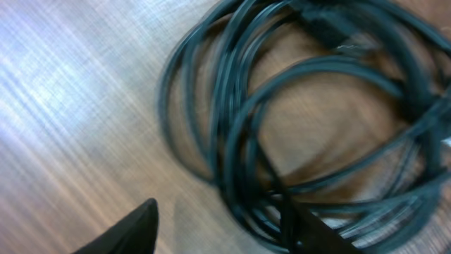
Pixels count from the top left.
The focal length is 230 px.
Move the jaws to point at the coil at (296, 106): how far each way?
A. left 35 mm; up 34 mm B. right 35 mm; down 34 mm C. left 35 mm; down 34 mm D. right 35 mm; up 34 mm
D. right 35 mm; up 34 mm
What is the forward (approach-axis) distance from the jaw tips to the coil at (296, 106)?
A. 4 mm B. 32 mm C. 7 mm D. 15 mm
B. 32 mm
